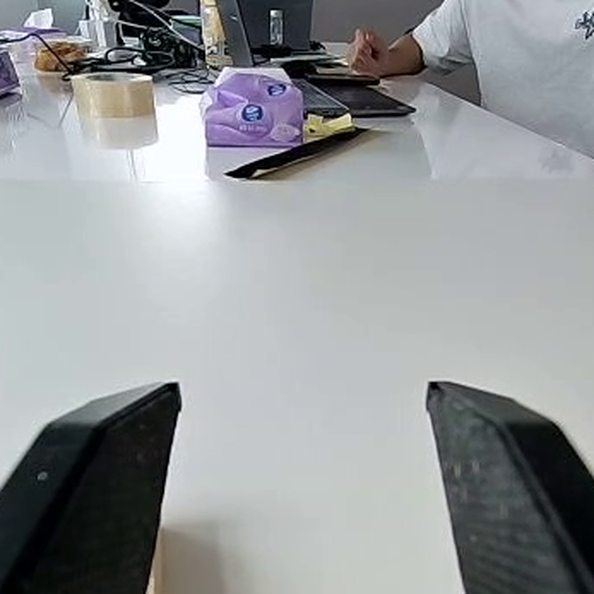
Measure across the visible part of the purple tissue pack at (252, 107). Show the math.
True span ≈ 11.6 cm
Edge pixels: (201, 107), (303, 107)
Span in pixels = 303 - 201 = 102 px
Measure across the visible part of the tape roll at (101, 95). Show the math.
True span ≈ 10.5 cm
Edge pixels: (74, 95), (153, 95)
Span in pixels = 153 - 74 = 79 px
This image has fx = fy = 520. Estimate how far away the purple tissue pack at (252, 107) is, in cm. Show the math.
Distance from the camera = focal length · true span / span in pixels = 520 · 11.6 / 102 = 59.1 cm
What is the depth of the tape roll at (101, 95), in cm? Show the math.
Distance from the camera = focal length · true span / span in pixels = 520 · 10.5 / 79 = 69.1 cm
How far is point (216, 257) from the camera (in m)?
0.357
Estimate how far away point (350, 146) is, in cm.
62.9
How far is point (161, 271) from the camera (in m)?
0.338
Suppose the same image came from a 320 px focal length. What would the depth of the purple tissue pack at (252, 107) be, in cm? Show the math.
Distance from the camera = focal length · true span / span in pixels = 320 · 11.6 / 102 = 36.4 cm
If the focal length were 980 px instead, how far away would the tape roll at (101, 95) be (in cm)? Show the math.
Distance from the camera = focal length · true span / span in pixels = 980 · 10.5 / 79 = 130.3 cm
